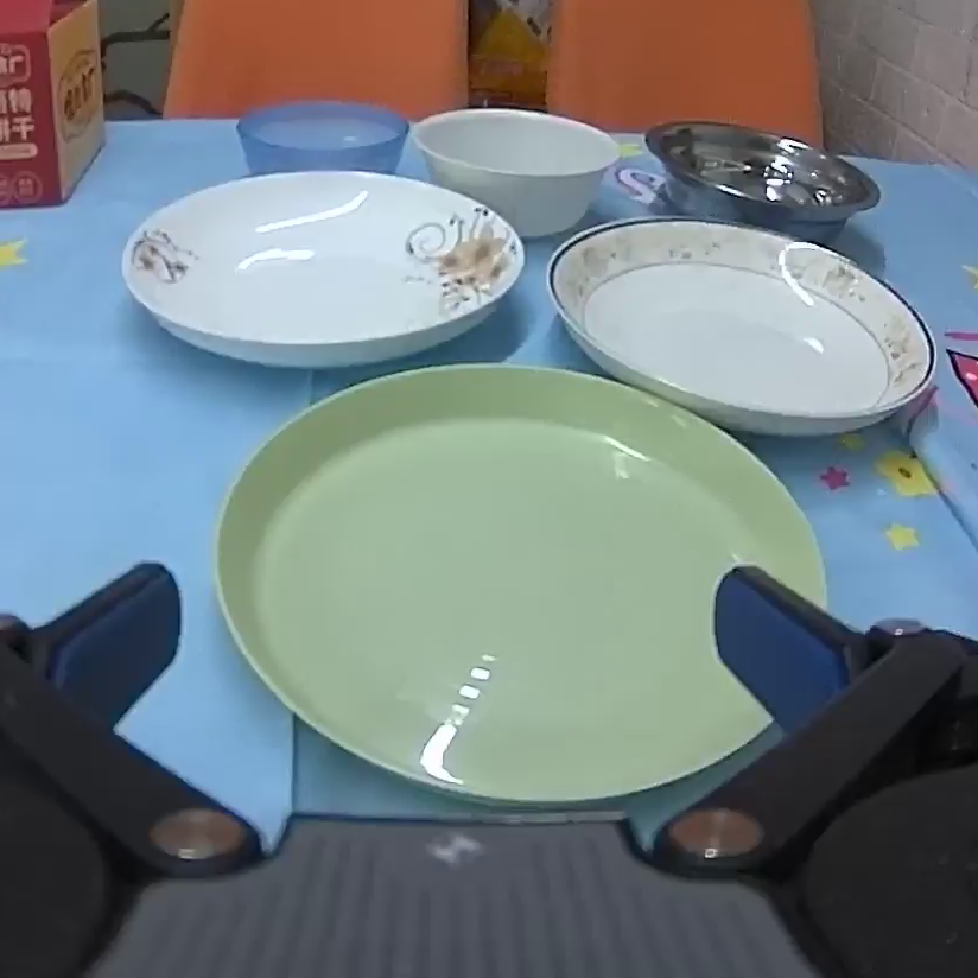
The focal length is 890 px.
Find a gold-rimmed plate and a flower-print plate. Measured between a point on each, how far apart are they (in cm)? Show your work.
Gold-rimmed plate: at (743, 321), depth ~ 41.3 cm
Flower-print plate: at (316, 273), depth ~ 43.1 cm
Difference in the image plane ~ 20.9 cm
Depth difference = 43.1 - 41.3 = 1.8 cm
Straight-line distance = sqrt(difference in the image plane**2 + depth difference**2) = sqrt(20.9**2 + 1.8**2) = 21.0 cm
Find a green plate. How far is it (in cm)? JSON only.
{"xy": [506, 570], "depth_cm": 26.9}
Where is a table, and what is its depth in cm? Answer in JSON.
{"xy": [55, 427], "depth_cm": 31.0}
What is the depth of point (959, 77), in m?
0.945
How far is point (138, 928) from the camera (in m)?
0.047
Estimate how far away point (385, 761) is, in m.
0.194
